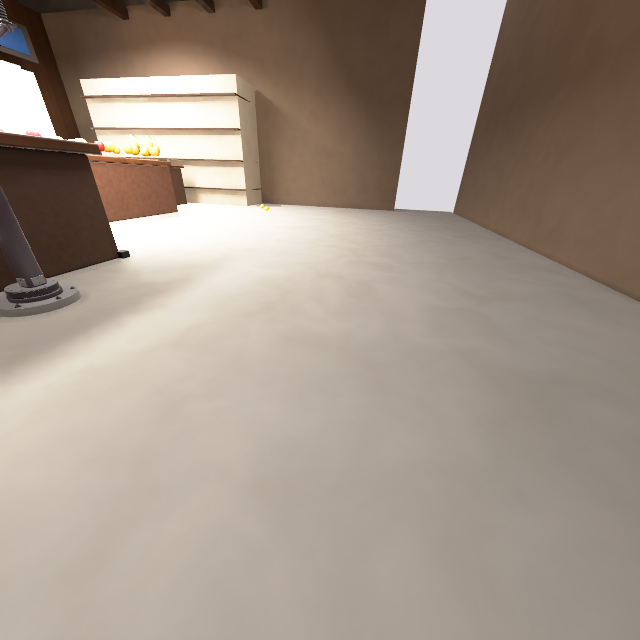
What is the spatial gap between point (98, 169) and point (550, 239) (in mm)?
5722

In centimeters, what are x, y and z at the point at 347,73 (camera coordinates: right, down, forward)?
(60.0, -537.5, 576.5)

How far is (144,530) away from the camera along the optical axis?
0.568 meters

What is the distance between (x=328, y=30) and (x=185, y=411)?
789.1 centimetres

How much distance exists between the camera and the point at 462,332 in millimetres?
1369

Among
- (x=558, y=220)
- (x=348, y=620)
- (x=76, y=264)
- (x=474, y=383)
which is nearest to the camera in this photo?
(x=348, y=620)

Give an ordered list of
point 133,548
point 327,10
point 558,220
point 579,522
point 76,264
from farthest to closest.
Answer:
point 327,10 → point 558,220 → point 76,264 → point 579,522 → point 133,548

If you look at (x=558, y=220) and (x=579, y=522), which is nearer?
(x=579, y=522)

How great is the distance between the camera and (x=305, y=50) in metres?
5.739

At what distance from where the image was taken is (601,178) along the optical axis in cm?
228.4

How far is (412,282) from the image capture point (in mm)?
2022

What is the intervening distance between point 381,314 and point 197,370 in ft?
3.254

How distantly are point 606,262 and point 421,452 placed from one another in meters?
2.577

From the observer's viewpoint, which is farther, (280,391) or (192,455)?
(280,391)

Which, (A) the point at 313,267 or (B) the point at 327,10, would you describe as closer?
(A) the point at 313,267

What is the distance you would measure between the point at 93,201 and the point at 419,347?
8.489ft

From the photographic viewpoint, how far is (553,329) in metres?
1.431

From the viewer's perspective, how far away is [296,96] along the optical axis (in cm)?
614.3

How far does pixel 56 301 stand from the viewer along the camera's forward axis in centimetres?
143.0

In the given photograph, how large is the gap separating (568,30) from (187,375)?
5.254 metres

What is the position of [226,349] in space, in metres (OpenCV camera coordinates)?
(-0.412, 0.130, 1.166)

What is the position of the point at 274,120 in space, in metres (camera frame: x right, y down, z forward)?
(-1.111, -4.869, 6.453)

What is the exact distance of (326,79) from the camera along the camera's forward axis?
19.314 ft
